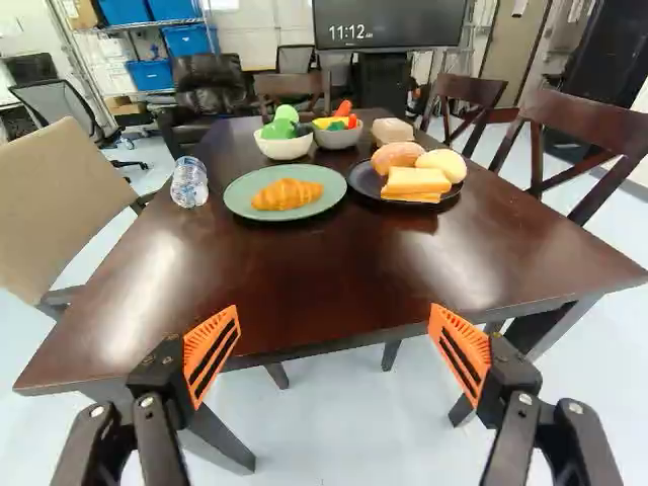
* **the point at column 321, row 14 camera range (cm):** 265.2
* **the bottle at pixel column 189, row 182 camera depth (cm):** 47.2
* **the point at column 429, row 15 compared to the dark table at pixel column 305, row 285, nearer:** dark table at pixel column 305, row 285
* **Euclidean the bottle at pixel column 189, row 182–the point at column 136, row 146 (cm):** 400.5
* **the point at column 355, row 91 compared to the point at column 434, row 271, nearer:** point at column 434, row 271
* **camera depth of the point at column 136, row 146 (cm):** 332.2
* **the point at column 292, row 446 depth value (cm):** 76.4
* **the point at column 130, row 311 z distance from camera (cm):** 29.4
